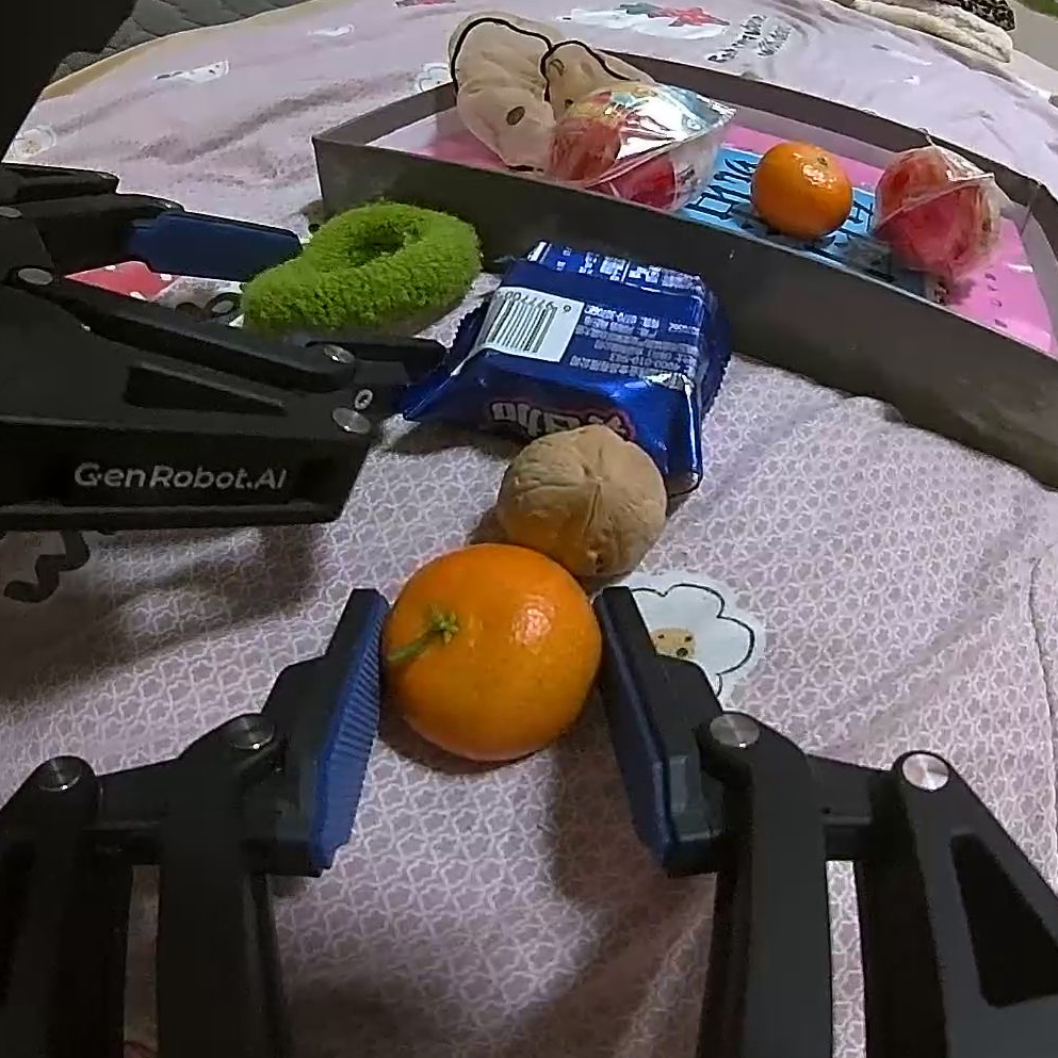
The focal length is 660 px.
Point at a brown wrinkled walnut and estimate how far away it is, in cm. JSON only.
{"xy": [582, 495], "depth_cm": 10.9}
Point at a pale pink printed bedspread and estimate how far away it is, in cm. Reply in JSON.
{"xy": [875, 600], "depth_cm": 11.7}
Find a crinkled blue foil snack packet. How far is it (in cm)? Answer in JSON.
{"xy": [587, 360], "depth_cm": 13.7}
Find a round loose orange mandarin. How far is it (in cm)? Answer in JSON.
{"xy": [493, 650], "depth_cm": 9.6}
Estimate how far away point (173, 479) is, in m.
0.084
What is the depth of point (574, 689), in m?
0.098
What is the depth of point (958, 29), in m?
0.755
